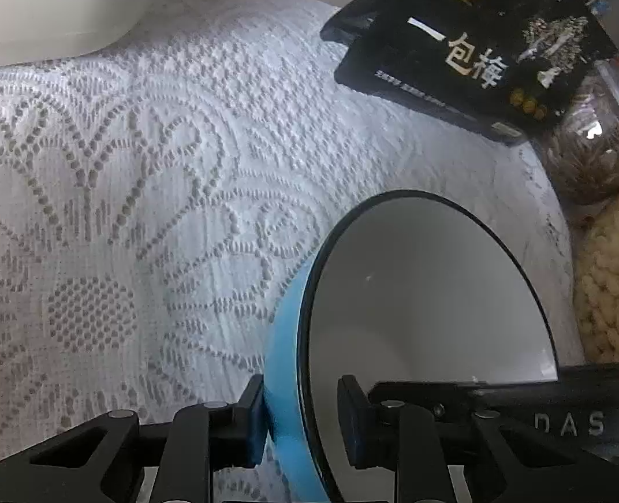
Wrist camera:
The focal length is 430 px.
How far apart, point to point, are pixel x=587, y=208 and pixel x=567, y=414? Answer in centimeters. Digits only. Answer: 39.6
Out of pixel x=586, y=425 and pixel x=177, y=51, which one is the farther away? Answer: pixel x=177, y=51
does pixel x=36, y=384 sit closer to the lens than pixel x=567, y=414 does
Answer yes or no. Answer: No.
Let me check the distance from pixel x=548, y=260 to pixel x=36, y=384. Answer in centimeters. Digits only. Answer: 38.6
